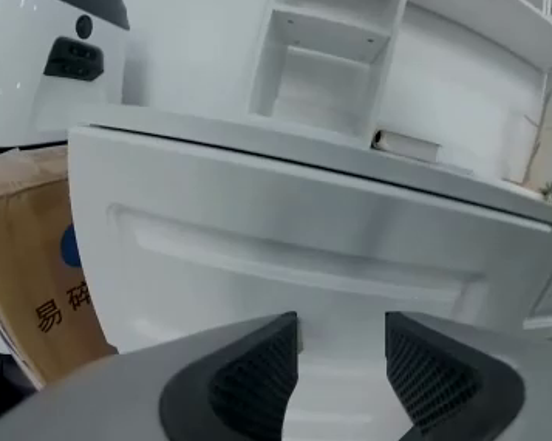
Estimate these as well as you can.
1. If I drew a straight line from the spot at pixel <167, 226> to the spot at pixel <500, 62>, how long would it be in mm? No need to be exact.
Straight line: 1020 mm.
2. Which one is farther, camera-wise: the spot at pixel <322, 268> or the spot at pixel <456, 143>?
the spot at pixel <456, 143>
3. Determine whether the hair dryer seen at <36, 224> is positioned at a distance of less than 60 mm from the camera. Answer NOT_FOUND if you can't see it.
NOT_FOUND
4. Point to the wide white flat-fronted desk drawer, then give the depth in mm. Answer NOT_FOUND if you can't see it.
<305, 249>, 140 mm
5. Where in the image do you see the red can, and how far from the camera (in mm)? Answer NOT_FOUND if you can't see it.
NOT_FOUND
